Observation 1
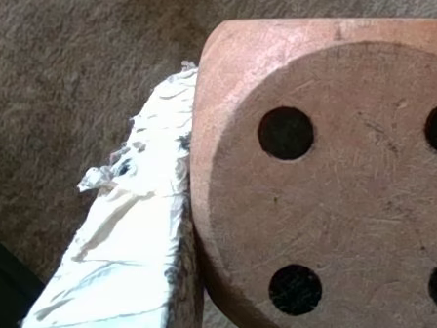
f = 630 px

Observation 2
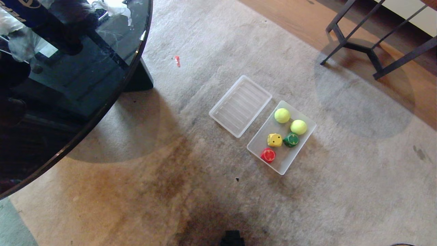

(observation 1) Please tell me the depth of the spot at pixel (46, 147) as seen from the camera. That's 59.9 cm.
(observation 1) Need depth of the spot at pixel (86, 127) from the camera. I'd estimate 59.3 cm.
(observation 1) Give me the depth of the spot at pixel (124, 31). It's roughly 58.1 cm from the lens.
